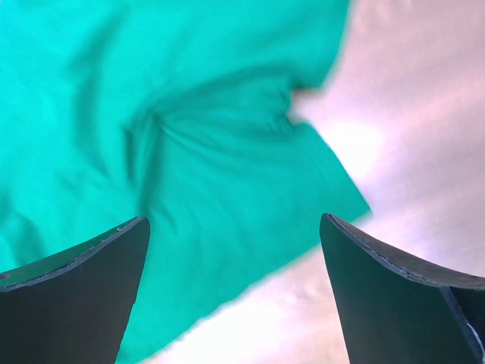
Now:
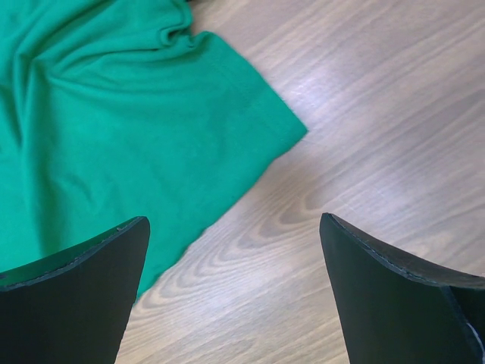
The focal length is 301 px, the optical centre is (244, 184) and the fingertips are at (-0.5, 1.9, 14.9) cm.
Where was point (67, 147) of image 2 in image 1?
[167, 186]
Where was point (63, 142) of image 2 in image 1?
[164, 182]
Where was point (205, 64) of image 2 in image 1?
[297, 145]
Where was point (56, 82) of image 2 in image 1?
[169, 133]
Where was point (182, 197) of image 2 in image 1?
[254, 245]
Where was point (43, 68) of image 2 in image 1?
[161, 120]
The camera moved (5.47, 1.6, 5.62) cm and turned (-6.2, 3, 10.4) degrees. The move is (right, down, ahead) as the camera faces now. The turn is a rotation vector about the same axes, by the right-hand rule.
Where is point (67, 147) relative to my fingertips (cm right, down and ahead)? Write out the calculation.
Match in image 1: (167, 186)
Lens distortion: small
Corrected for the turn = (167, 186) rotated by (6.2, -3, -10.4) degrees = (148, 169)
Parallax in x = 148 - 67 = 81 px
Pixels from centre = 148 - 244 = -96 px
Depth = (focal length * move right - pixels from centre * move ahead) / parallax = (301 * 5.47 - (-96) * 5.62) / 81 = (1646.47 - (-539.52)) / 81 = 2185.99 / 81 = 27.0 cm
Right of the camera = (x - centre x) * depth / focal length = (67 - 244) * 27.0 / 301 = -15.9 cm
Down from the camera = (y - centre y) * depth / focal length = (147 - 184) * 27.0 / 301 = -3.3 cm
From the fingertips = (right, down, depth) - fingertips = (-15.9, -3.3, 27.0) - (-0.5, 1.9, 14.9) = (-15.4, -5.2, 12.1) cm
If I closed now, would that point be between the fingertips? no
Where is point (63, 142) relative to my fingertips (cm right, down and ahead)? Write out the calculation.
Match in image 1: (164, 182)
Lens distortion: small
Corrected for the turn = (164, 182) rotated by (6.2, -3, -10.4) degrees = (145, 165)
Parallax in x = 145 - 63 = 82 px
Pixels from centre = 145 - 244 = -99 px
Depth = (focal length * move right - pixels from centre * move ahead) / parallax = (301 * 5.47 - (-99) * 5.62) / 82 = (1646.47 - (-556.38)) / 82 = 2202.85 / 82 = 26.9 cm
Right of the camera ≈ -16.3 cm
Down from the camera ≈ -3.8 cm
From the fingertips = (right, down, depth) - fingertips = (-16.3, -3.8, 26.9) - (-0.5, 1.9, 14.9) = (-15.8, -5.7, 12.0) cm
If I closed now, would that point be between the fingertips? no
